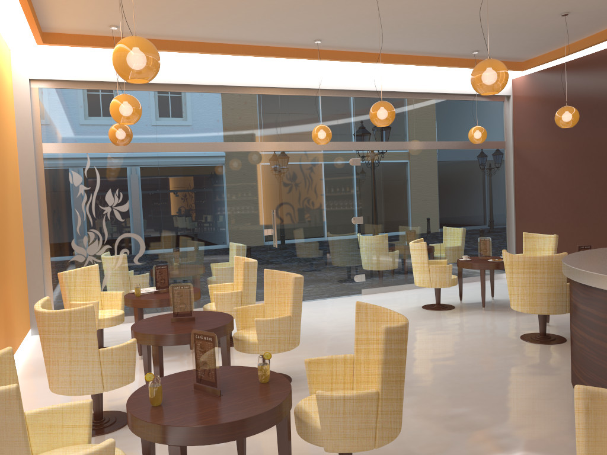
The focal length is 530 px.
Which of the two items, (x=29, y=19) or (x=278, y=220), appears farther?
(x=278, y=220)

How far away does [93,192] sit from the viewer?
752cm

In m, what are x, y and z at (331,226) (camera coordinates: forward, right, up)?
(8.85, 0.47, 0.01)

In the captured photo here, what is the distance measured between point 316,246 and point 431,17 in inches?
153

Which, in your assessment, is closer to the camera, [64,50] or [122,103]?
[122,103]

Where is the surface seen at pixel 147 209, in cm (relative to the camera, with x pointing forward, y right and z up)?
(779, -232, 27)

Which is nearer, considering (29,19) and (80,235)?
(29,19)

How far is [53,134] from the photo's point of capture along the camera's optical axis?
7.31 metres

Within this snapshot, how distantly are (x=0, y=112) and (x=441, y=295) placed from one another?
6826 millimetres

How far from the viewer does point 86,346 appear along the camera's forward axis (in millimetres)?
3754

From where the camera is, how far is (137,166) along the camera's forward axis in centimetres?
772

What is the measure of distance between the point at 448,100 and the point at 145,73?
740 cm

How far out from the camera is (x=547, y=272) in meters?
5.54

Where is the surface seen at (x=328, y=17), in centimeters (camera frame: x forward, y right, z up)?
(670, 31, 268)

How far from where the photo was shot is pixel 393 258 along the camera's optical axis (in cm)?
930

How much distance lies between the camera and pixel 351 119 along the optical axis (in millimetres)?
8918

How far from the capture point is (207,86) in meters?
8.03

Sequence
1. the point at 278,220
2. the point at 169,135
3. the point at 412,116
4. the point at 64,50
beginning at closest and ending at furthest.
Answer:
the point at 64,50 < the point at 169,135 < the point at 278,220 < the point at 412,116

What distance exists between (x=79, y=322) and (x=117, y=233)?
4133 mm

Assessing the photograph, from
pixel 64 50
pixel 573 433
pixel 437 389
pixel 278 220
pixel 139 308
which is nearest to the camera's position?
pixel 573 433

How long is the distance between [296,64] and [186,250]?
343cm

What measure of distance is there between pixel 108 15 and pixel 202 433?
18.1 ft

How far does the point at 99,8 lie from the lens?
606 cm
